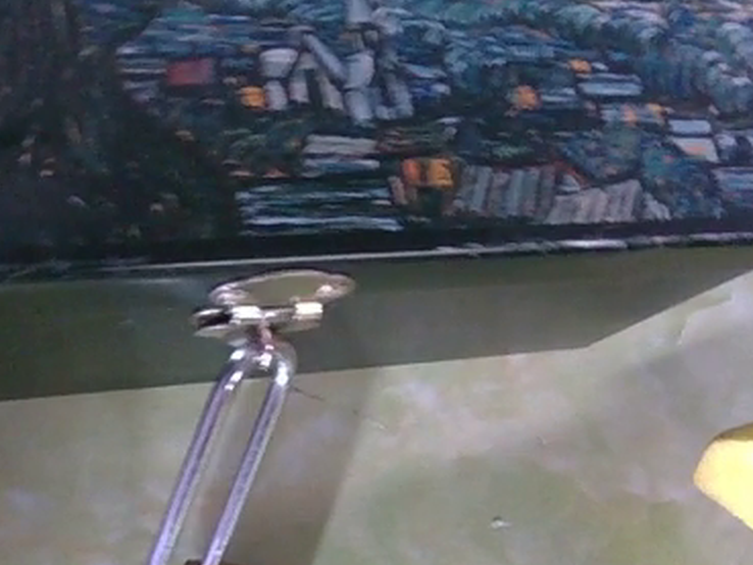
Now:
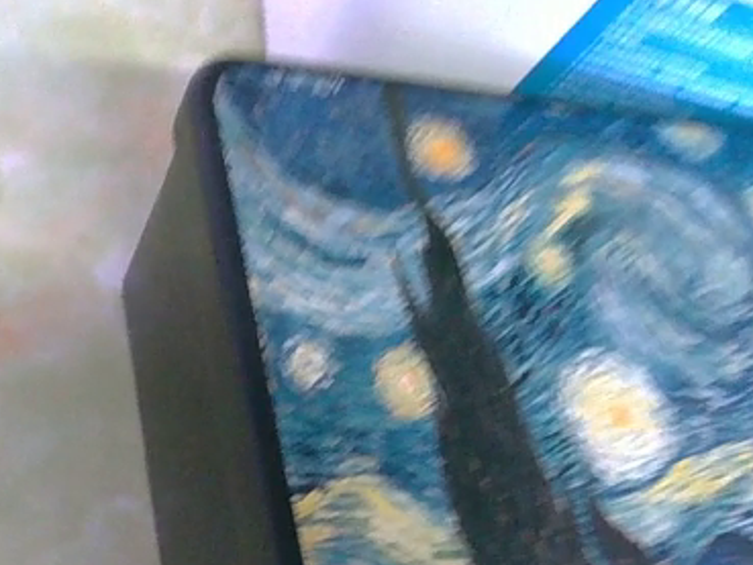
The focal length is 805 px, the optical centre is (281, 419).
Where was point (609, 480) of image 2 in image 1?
out of view
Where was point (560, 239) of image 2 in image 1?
out of view
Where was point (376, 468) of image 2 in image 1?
out of view
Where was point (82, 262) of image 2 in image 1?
out of view
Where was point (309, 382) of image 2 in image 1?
out of view
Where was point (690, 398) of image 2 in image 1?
out of view
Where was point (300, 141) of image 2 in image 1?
out of view
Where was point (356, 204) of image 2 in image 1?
out of view
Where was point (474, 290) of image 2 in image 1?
out of view
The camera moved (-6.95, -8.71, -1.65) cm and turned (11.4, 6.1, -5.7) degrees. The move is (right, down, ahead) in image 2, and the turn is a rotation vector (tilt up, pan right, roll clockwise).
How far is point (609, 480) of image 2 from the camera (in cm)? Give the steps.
In image 1: out of view, so can't triangulate
Depth by eye: about 17.2 cm
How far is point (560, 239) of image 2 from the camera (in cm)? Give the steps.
In image 1: out of view, so can't triangulate
Depth by eye: about 19.2 cm
